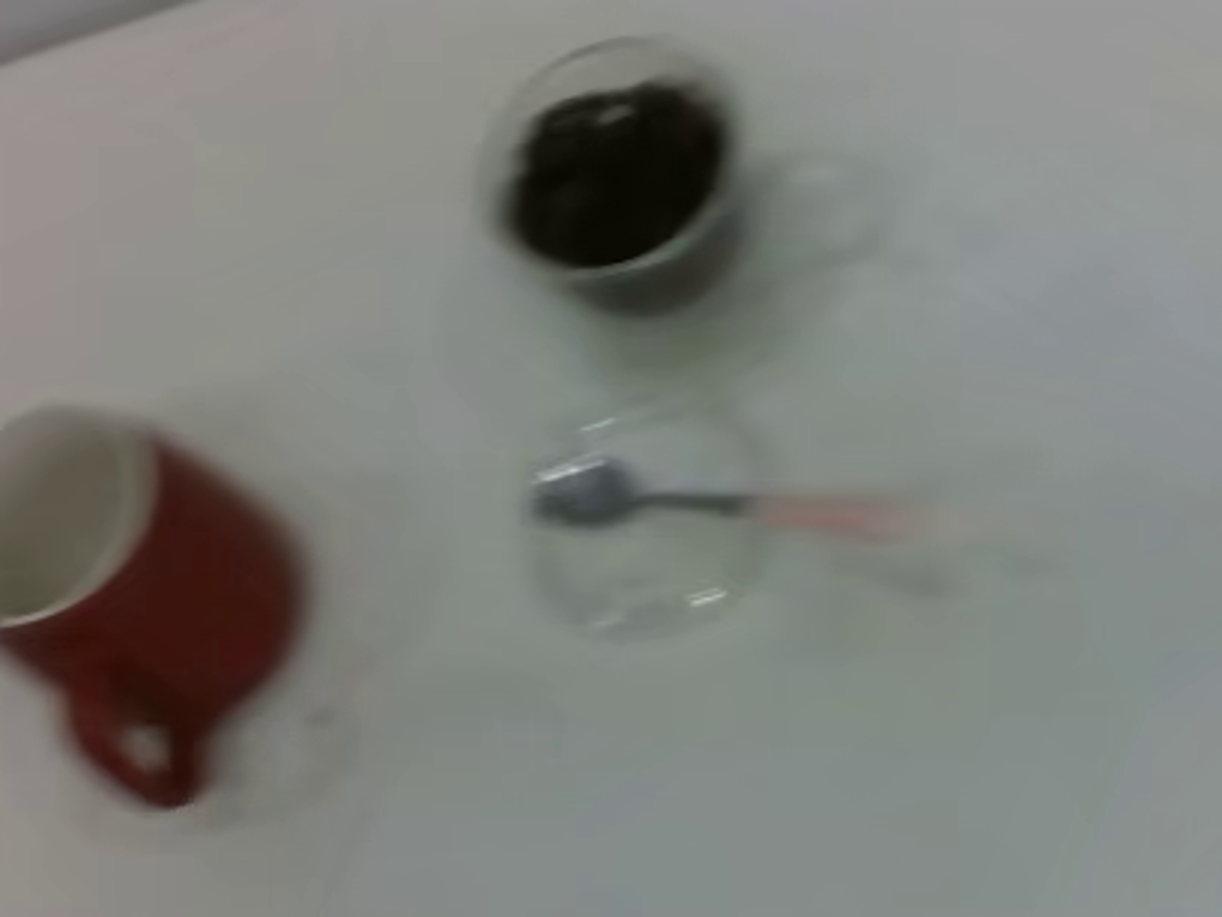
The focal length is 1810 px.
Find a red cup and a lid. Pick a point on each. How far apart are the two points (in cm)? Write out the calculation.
Red cup: at (126, 595), depth ≈ 54.4 cm
Lid: at (652, 536), depth ≈ 58.0 cm
Gap in the image plane ≈ 15.6 cm
Depth gap = 58.0 - 54.4 = 3.6 cm
Straight-line distance = √(gap in the image plane² + depth gap²) = √(15.6² + 3.6²) = 16.0 cm
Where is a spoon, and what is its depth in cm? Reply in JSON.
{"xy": [724, 506], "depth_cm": 57.5}
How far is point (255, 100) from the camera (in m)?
0.697
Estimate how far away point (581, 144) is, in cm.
55.5
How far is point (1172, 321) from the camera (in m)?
0.556
